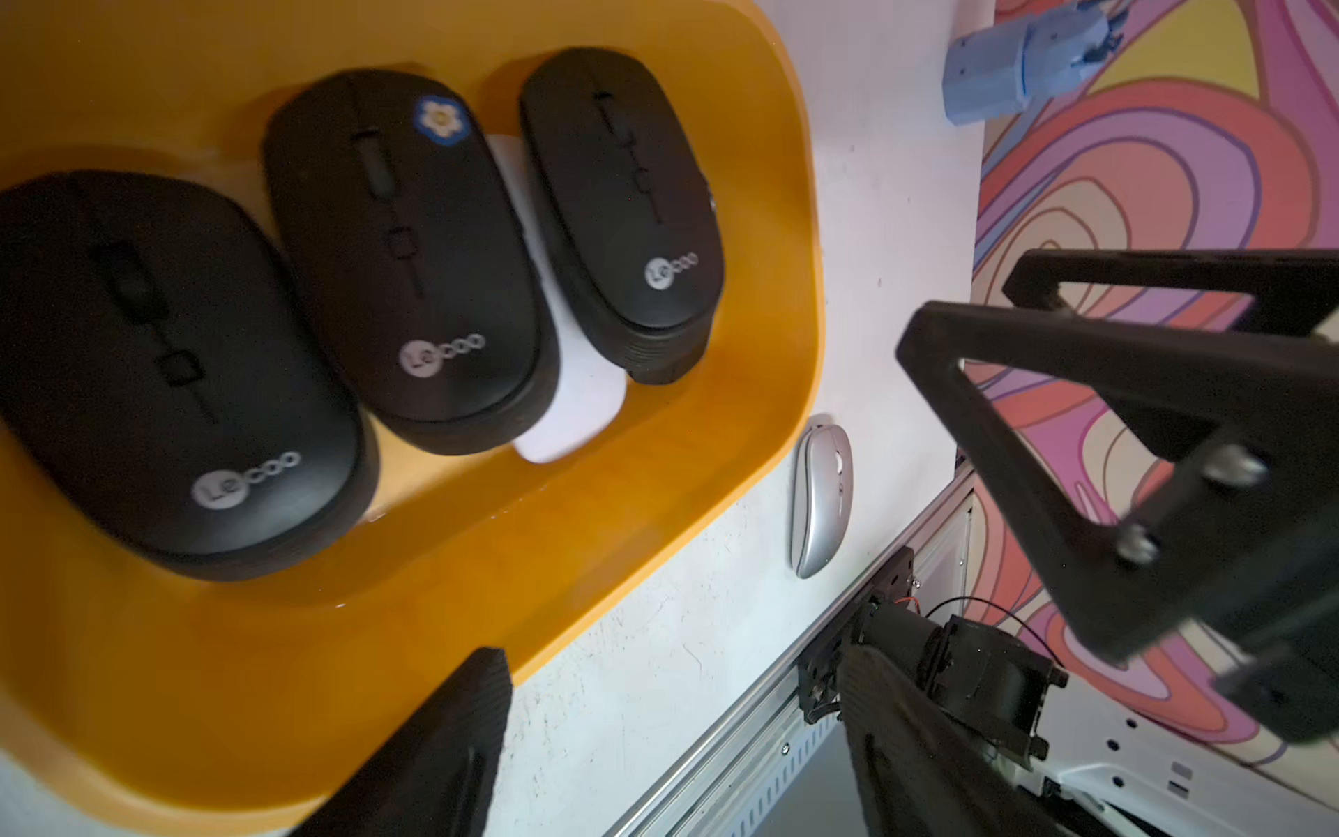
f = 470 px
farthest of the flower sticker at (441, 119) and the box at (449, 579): the box
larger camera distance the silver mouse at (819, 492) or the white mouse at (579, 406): the silver mouse
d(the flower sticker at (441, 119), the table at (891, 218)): 34 centimetres
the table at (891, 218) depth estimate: 37 centimetres
